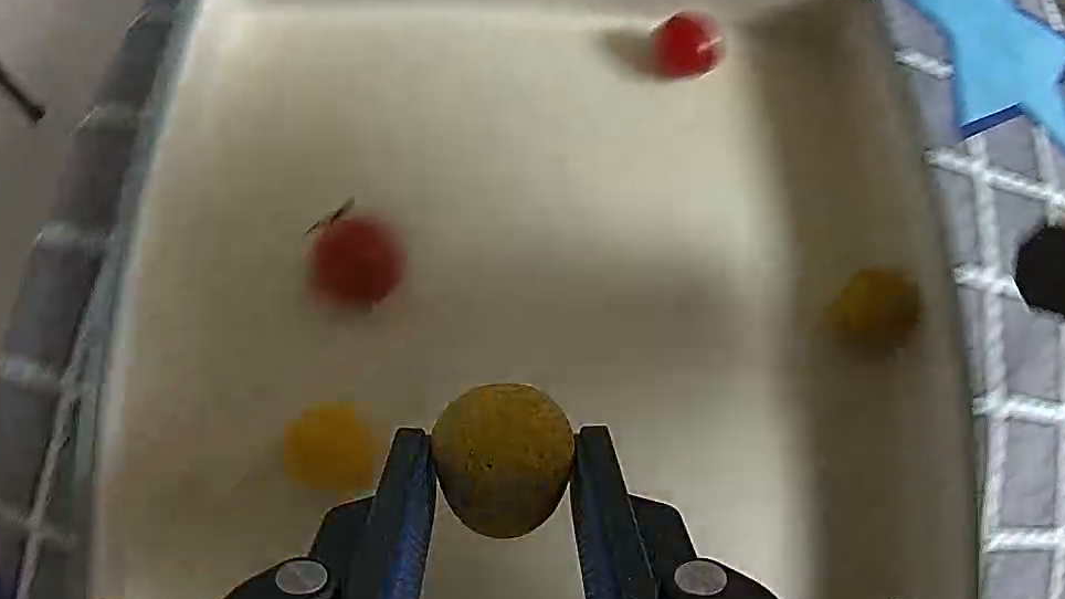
[request] If the yellow fruit @ <327, 442> were shoved to the right across the picture, would it head toward the edge or the middle? Return JSON.
[reply] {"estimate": "the middle"}
[request] Right or left: which direction should I push the yellow fruit @ <327, 442> to widen its gap from the photo's centre line? Return JSON.
[reply] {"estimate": "left"}
